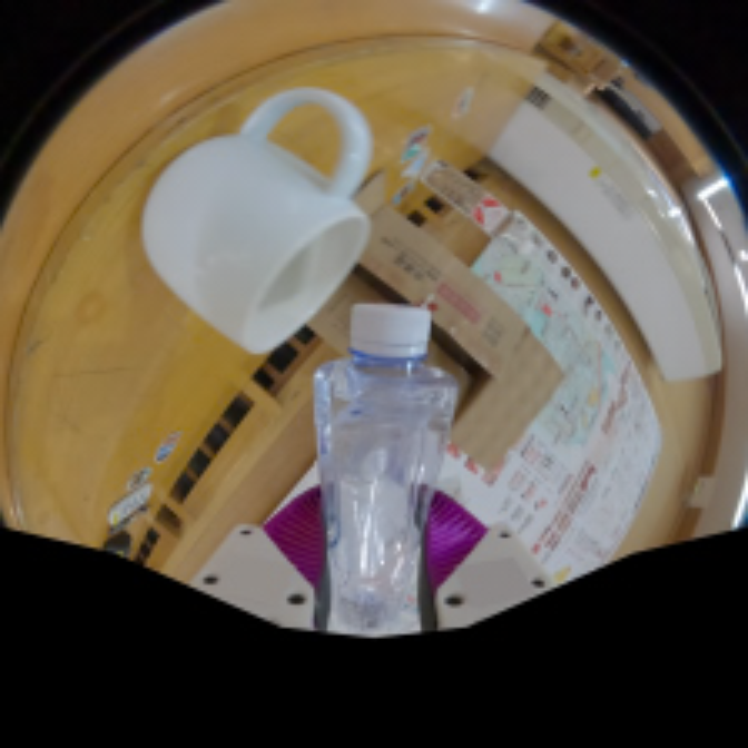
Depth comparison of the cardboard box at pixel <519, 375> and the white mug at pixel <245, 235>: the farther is the cardboard box.
